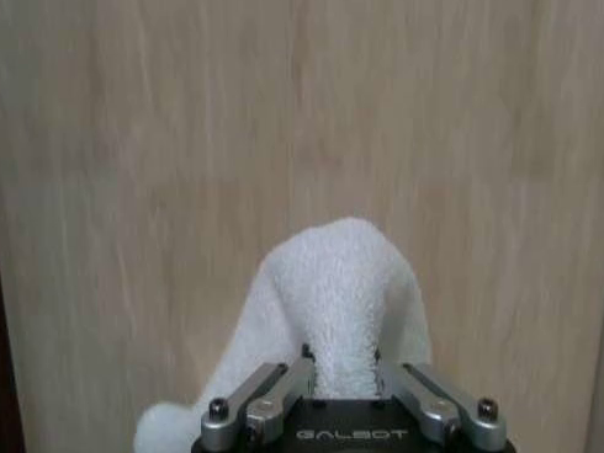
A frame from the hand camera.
**Tell me the distance between the camera and the cloth near (333,298).
A) 19.0 cm B) 9.5 cm C) 4.7 cm**
A

**Camera-to-surface at (444,236) range?
A) 9.9 cm B) 17.6 cm C) 55.2 cm D) 31.1 cm**
D

**Taking 19 cm as the threshold, is the tan wall tile near (289,105) beyond it from the camera?
A) Yes B) No**
A

**For this image, determine the depth of the surface at (1,430).
A) 153.4 cm B) 72.3 cm C) 34.1 cm D) 325.4 cm**
C

**Find out if the surface at (528,187) is farther than 10 cm from the camera
A) No B) Yes**
B

**Can you tell if the surface at (31,362) is more than 20 cm away from the camera?
A) No B) Yes**
B

**Not the pixel distance, the real one: how far is the surface at (424,268) from the cloth near (333,298)?
A) 7.7 cm B) 15.2 cm C) 10.8 cm D) 5.5 cm**
B

